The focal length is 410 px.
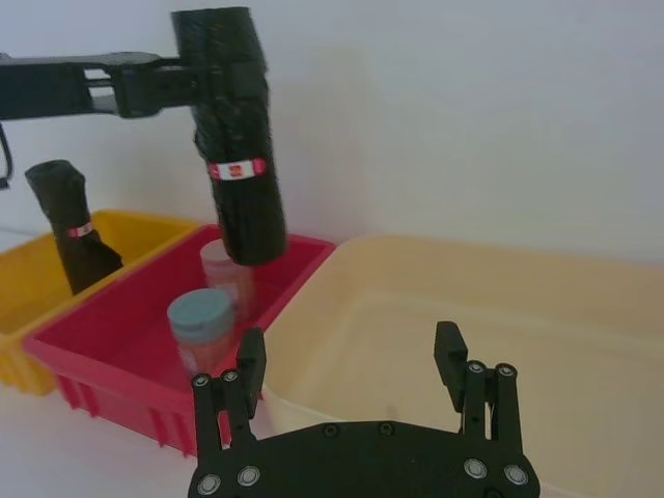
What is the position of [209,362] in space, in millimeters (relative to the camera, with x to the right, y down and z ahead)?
(-100, 91, 327)

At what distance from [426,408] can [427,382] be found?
0.090 feet

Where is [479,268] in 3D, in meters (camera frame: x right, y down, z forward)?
(0.152, 0.020, 0.425)

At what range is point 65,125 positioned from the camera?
554mm

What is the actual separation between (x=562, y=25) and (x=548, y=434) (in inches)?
12.27

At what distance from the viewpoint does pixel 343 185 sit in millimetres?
449

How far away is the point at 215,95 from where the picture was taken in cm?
22.3

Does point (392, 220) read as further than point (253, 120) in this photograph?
Yes

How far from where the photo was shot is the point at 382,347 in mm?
405

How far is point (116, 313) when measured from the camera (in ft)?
1.284

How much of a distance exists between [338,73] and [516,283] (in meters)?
0.276

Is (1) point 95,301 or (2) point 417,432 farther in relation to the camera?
(1) point 95,301

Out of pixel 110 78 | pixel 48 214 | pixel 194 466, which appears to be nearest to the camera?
pixel 110 78

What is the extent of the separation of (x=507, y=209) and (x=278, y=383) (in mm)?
265

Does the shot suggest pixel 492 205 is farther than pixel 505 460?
Yes

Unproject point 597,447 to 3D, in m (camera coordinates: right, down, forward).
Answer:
(0.198, 0.150, 0.304)

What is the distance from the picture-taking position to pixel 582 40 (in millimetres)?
303

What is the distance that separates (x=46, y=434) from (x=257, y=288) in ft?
0.779

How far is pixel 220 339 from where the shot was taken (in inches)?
12.77

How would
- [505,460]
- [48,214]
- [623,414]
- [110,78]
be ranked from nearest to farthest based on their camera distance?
[505,460] → [110,78] → [623,414] → [48,214]

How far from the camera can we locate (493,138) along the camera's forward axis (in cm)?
36.4

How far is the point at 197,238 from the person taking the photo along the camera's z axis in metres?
0.486

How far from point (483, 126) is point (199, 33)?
0.824 ft
